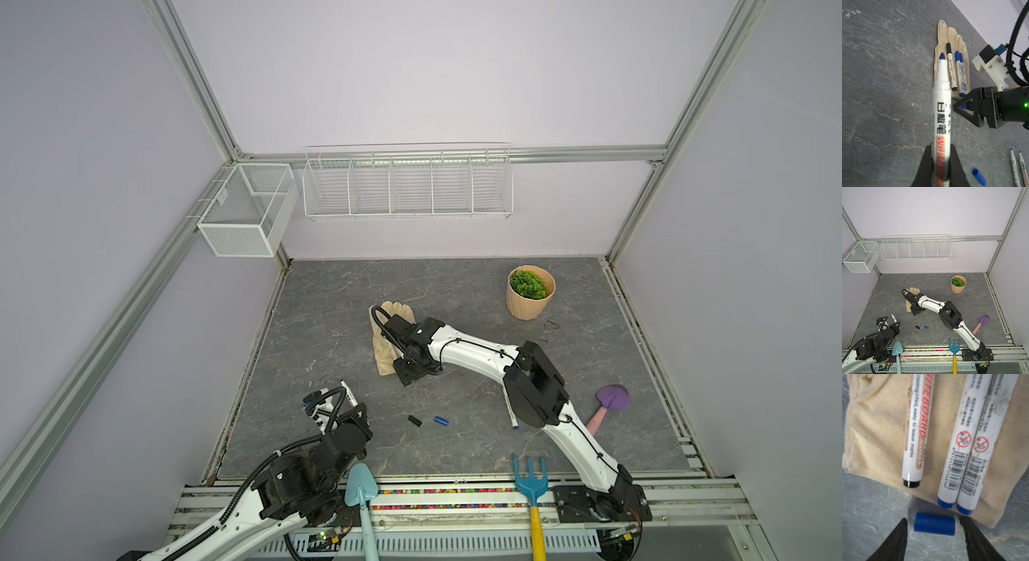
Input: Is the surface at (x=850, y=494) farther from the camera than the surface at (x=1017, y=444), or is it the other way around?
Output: the surface at (x=850, y=494)
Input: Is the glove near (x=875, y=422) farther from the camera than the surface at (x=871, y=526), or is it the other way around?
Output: the surface at (x=871, y=526)
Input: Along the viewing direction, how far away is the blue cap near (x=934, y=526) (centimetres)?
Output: approximately 9.0 centimeters
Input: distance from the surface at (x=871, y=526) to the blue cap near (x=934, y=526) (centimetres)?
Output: approximately 6.8 centimeters
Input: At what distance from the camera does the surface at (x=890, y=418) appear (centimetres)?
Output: approximately 7.3 centimeters
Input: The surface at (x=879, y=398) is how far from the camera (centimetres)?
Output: approximately 7.0 centimeters
